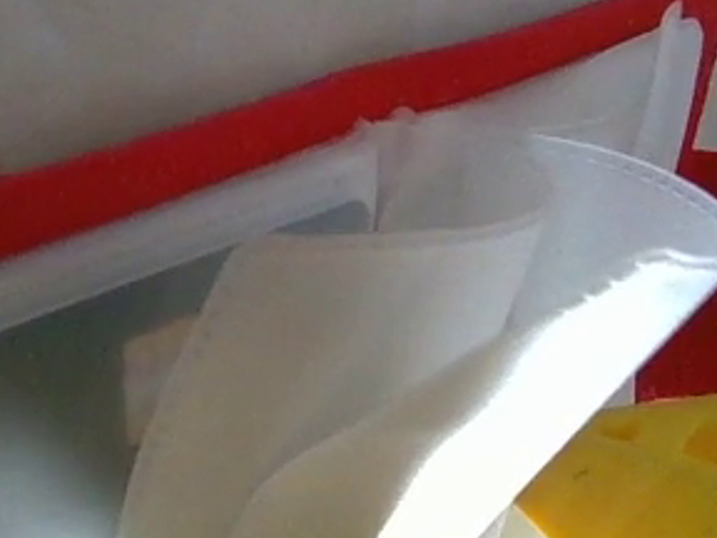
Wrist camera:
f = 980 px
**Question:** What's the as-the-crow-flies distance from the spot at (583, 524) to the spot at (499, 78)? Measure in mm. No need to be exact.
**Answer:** About 73mm.

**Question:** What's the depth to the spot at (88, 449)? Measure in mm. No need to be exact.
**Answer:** About 87mm.

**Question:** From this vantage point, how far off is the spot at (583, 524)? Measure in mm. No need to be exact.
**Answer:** About 158mm.

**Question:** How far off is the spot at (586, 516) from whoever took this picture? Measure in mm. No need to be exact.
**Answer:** About 157mm.

